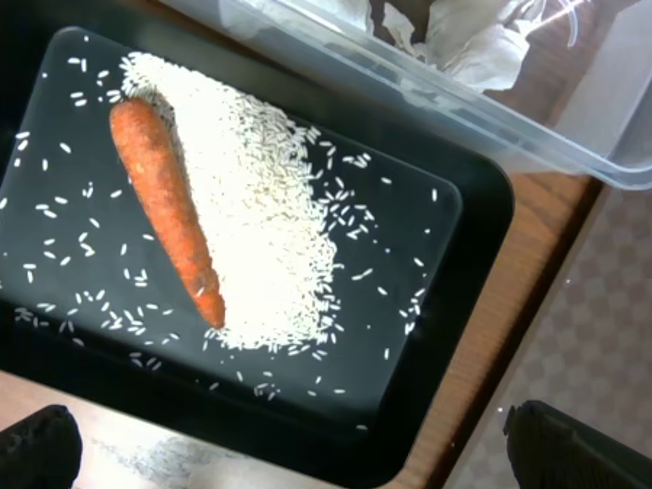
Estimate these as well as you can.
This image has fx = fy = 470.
How far does the carrot near (138,129) lie from the point of view of this shot? Roughly is fine.
235 millimeters or so.
How long is the carrot near (138,129) physically? Roughly is fine.
Roughly 128 millimeters at its longest.
Can I get the width of the carrot near (138,129)? Roughly is fine.
24 millimeters or so.
